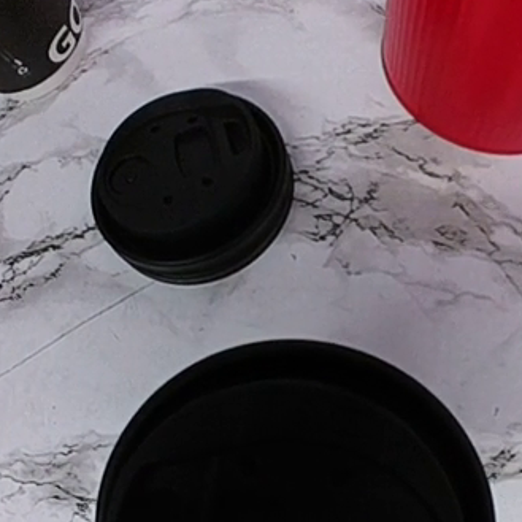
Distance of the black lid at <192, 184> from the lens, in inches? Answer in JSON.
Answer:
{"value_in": 8.2}
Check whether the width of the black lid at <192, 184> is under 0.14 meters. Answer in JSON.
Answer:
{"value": true}
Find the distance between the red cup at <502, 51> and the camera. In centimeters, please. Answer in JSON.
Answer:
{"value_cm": 15.9}
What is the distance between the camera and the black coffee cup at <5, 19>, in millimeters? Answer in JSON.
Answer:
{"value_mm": 192}
